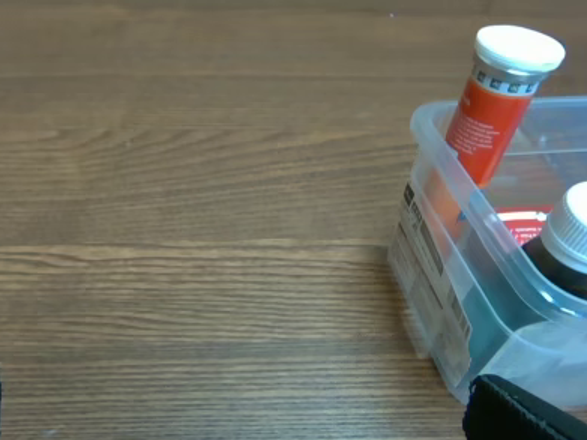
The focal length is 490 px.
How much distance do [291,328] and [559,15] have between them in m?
0.59

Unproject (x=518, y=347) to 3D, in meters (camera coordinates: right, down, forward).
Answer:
(0.088, 0.051, 0.204)

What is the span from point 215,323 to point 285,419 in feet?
0.20

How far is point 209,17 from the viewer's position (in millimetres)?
541

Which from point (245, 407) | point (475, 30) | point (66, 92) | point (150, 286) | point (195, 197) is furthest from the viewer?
point (475, 30)

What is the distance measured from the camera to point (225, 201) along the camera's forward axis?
330 millimetres

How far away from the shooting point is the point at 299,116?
41.6 centimetres

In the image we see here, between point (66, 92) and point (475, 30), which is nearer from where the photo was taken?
point (66, 92)

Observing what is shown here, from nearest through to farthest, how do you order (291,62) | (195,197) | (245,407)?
(245,407) < (195,197) < (291,62)

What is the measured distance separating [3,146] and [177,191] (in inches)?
5.54

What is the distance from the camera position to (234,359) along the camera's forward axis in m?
0.25

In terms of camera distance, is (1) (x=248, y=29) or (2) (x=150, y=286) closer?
(2) (x=150, y=286)

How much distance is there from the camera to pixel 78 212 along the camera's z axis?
0.30 m

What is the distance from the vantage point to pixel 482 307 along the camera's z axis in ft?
0.69

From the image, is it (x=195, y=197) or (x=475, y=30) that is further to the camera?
(x=475, y=30)

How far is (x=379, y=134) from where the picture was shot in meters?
0.41

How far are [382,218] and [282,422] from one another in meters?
0.16

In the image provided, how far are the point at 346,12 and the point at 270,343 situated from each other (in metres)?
0.46

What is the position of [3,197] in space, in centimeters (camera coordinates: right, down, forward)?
(-19.3, -1.5, 30.3)

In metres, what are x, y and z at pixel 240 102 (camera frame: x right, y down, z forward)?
(-0.046, -0.101, 0.421)

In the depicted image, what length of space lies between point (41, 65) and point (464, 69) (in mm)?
413

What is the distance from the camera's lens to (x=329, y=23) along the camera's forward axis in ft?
1.84

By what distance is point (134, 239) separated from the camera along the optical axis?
295mm
